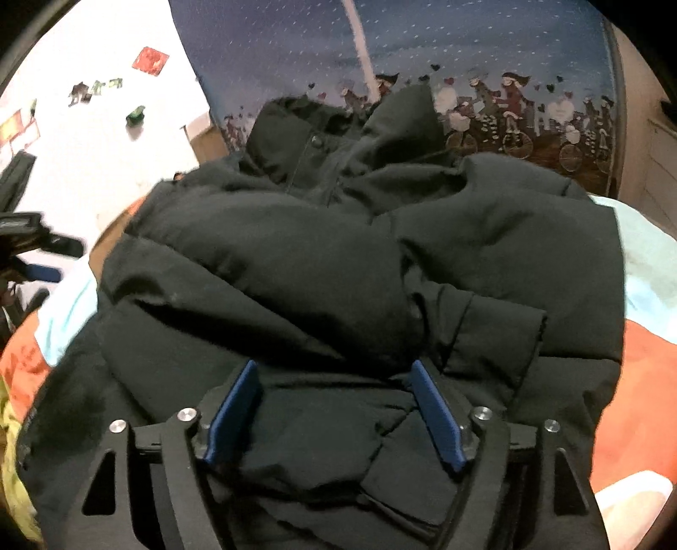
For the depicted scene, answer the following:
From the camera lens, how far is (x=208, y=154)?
47.98 inches

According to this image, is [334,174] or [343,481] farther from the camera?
[334,174]

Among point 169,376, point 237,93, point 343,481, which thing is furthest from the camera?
point 237,93

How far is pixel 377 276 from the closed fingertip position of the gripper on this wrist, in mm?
50

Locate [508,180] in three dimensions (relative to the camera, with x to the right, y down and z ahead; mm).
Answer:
(118, -78, 136)

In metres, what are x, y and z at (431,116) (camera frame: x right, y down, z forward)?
(0.091, -0.166, 0.189)

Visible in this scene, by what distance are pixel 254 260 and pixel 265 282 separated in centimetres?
1.3

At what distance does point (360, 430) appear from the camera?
8.8 cm

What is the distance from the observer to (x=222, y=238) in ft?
0.41

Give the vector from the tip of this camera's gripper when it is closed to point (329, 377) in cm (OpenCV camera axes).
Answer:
(-0.3, 0.1, -1.7)

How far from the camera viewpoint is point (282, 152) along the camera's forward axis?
0.26m

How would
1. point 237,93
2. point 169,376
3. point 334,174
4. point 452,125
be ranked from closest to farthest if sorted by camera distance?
point 169,376, point 334,174, point 452,125, point 237,93

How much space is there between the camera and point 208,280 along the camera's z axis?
0.386 ft

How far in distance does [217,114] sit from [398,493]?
4.328 feet

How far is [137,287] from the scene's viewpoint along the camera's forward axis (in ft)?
0.42

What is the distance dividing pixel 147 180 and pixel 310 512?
2.37 m

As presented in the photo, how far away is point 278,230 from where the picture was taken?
4.93 inches

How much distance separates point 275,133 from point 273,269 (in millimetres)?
239

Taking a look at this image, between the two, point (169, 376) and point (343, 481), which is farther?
point (169, 376)

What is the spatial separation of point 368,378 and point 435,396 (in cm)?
4.1

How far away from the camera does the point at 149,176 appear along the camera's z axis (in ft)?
5.12

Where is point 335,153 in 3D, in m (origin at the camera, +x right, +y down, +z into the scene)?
(0.001, -0.154, 0.257)

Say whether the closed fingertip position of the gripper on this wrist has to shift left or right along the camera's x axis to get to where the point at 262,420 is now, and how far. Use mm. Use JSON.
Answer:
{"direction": "left", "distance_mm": 29}

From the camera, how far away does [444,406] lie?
0.07 meters

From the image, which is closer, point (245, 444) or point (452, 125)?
point (245, 444)

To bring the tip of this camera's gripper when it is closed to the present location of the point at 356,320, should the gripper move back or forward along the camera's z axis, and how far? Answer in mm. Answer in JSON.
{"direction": "back", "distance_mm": 21}

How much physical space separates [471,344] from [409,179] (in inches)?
5.70
